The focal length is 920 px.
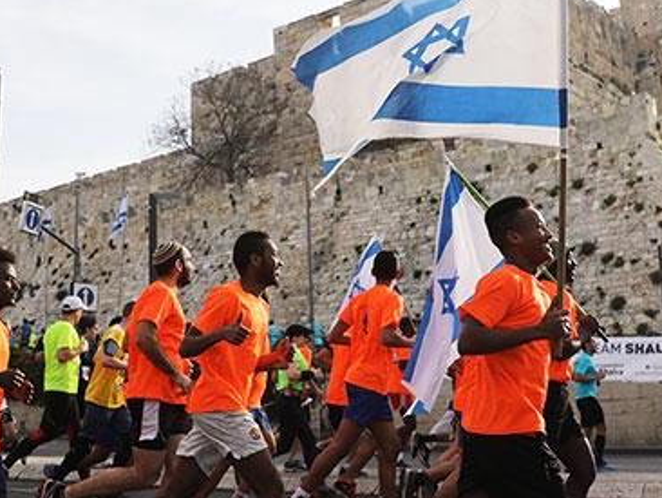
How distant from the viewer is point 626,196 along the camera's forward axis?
22.6m

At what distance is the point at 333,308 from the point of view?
1071 inches

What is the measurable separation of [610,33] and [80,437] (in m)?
34.9

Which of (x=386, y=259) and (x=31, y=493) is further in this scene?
(x=31, y=493)

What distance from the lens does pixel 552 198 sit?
24053 mm

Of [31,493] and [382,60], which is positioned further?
[31,493]

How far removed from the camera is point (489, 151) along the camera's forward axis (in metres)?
25.7

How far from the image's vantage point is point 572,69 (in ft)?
114

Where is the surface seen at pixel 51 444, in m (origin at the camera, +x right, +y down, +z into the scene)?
(-4.63, 3.24, 15.14)

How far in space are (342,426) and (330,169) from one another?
185 centimetres

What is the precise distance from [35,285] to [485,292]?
122 ft

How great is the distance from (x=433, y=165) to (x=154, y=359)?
22882 millimetres

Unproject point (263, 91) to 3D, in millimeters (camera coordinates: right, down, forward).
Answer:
(-2998, -6934, 40630)

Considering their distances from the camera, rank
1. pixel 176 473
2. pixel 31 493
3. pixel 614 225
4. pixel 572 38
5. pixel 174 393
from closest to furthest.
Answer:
pixel 176 473 < pixel 174 393 < pixel 31 493 < pixel 614 225 < pixel 572 38

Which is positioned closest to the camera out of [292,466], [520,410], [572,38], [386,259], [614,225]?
[520,410]

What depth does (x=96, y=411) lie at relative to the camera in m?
7.67

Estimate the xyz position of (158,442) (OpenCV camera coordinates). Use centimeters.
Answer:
(-98, 110, 522)

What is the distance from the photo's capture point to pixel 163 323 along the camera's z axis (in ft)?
17.6

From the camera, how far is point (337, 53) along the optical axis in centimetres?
606

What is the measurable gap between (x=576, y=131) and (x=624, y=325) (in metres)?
5.86

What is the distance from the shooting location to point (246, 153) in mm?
40505

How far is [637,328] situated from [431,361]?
15.4m

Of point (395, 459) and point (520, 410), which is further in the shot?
point (395, 459)
